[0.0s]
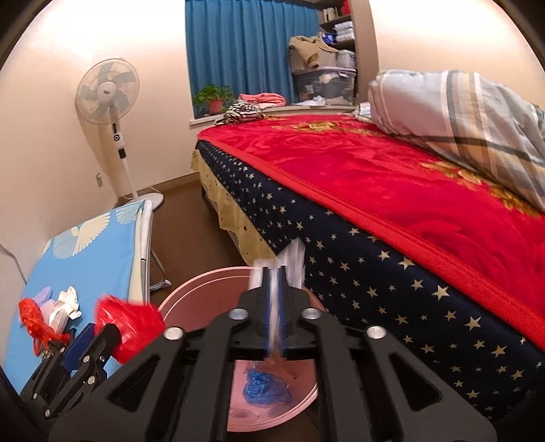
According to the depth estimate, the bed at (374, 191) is 222 mm from the camera.
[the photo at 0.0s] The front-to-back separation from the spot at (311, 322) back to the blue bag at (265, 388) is 286 mm.
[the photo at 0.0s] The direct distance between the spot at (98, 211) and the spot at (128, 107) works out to 683 mm.
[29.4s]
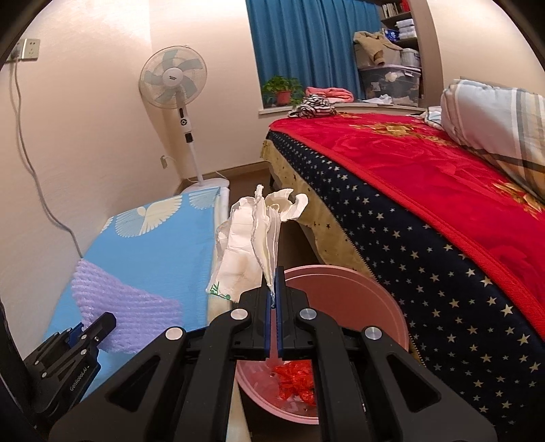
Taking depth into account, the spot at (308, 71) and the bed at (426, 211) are 2316 mm apart.
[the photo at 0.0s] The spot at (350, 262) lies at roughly 194 mm from the camera.
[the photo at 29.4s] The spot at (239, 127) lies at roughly 1505 mm from the camera.
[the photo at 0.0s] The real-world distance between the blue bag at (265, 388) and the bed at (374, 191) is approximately 444 mm.
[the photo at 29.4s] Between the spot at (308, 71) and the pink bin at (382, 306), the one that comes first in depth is the pink bin at (382, 306).
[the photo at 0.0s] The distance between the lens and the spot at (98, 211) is 973 mm.
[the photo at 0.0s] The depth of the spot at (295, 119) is 929 mm.
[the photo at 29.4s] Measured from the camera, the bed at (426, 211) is 205 mm away.
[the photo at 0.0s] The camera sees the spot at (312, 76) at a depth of 1864 mm.
